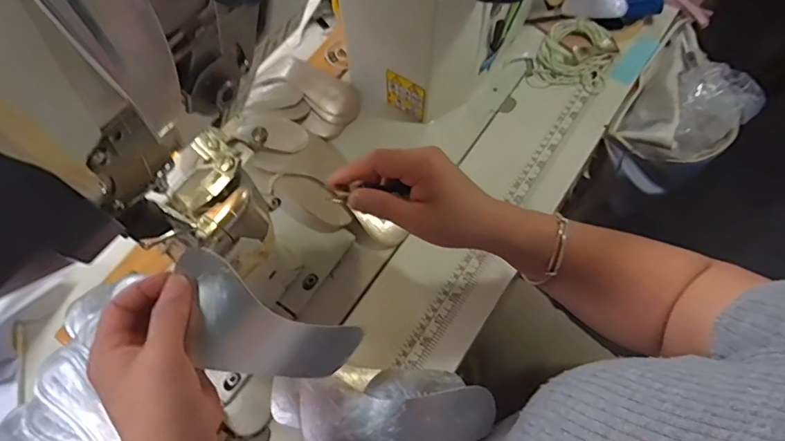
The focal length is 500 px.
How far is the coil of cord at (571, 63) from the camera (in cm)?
58.8
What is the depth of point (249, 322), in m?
0.338
